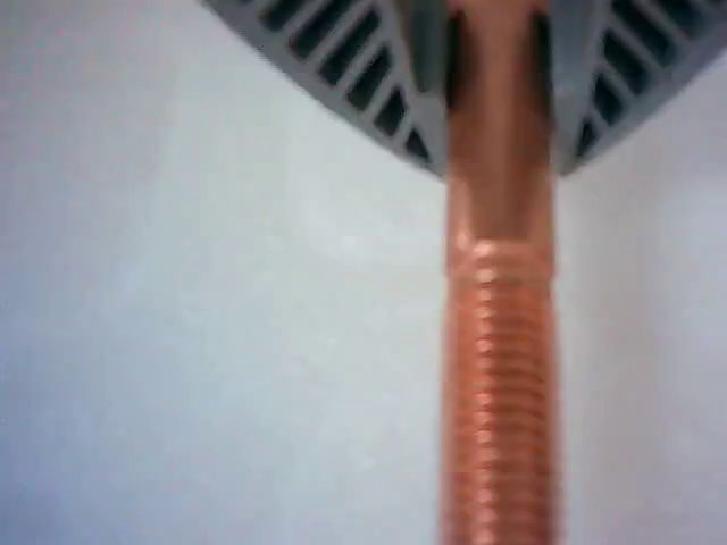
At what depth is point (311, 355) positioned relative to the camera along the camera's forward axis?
0.499 ft

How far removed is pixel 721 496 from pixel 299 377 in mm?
243

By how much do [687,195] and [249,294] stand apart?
0.455 ft

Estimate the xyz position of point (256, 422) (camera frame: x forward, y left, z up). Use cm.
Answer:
(16.0, 2.9, -4.8)

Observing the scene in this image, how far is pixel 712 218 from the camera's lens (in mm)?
171

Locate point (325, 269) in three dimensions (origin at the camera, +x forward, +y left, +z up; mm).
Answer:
(140, 7, -1)

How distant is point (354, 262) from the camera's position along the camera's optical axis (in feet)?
0.462

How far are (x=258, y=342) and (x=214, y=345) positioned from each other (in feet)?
0.039

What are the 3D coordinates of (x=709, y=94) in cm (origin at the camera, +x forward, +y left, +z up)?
(14.8, -10.3, 4.9)

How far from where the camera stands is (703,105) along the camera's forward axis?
0.490 feet

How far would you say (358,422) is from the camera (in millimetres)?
171

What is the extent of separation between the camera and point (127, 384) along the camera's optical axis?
0.466 ft

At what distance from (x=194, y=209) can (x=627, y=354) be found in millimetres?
164

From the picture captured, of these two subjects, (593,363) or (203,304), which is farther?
(593,363)

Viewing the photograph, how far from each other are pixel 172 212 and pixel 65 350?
47 mm

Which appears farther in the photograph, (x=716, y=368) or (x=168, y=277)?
(x=716, y=368)

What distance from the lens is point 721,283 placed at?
19.0 centimetres

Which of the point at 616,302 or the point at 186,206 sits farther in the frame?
the point at 616,302

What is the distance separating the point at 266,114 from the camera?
0.118m

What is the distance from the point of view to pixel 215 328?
0.458ft

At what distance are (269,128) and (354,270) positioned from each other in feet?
0.146
